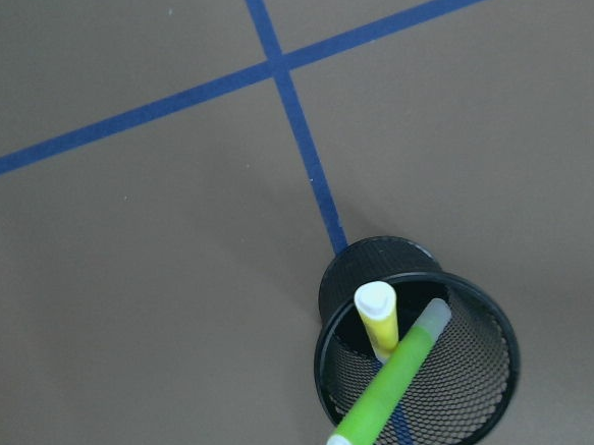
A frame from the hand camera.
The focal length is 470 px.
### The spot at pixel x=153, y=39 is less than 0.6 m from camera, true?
Yes

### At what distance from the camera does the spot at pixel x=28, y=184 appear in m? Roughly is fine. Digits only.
0.30

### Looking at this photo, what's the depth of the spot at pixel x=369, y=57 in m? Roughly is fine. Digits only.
0.28

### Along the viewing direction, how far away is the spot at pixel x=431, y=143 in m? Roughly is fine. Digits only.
0.28

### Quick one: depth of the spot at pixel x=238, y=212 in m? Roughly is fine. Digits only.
0.30

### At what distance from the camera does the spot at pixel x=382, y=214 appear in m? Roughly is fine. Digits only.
0.29

